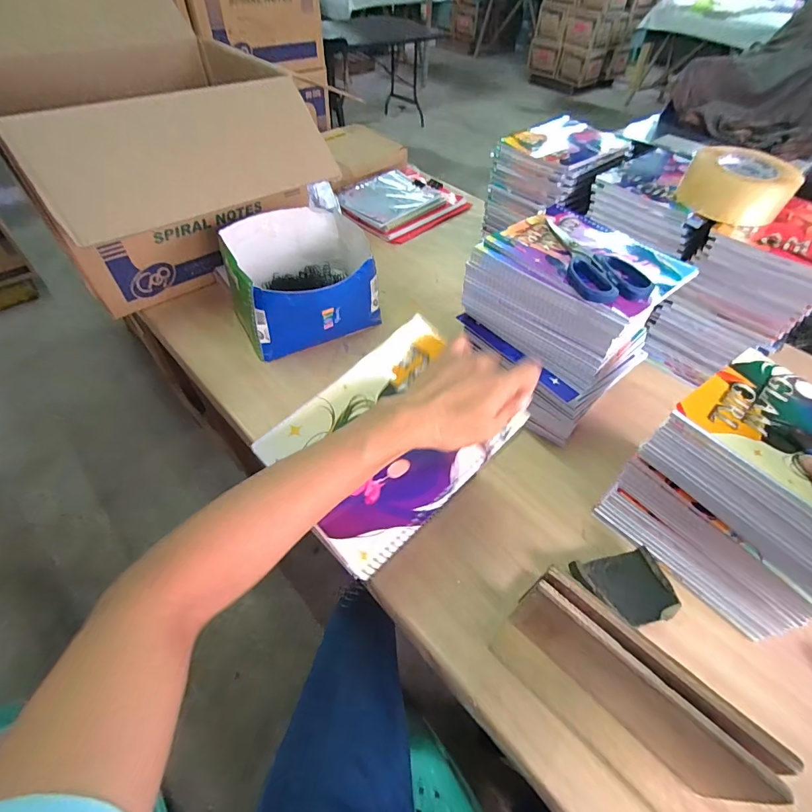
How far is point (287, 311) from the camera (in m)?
0.619
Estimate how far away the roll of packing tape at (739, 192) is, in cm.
56.7
